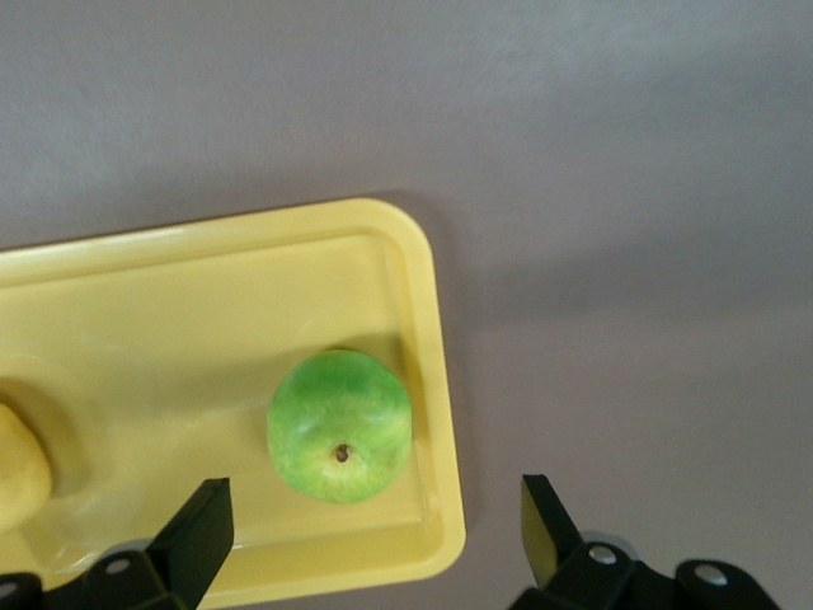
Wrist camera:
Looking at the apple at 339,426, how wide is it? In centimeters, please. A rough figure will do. 8
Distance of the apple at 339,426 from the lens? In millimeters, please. 253
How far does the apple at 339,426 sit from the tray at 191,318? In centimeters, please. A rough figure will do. 11
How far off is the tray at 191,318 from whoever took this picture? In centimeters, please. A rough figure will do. 29
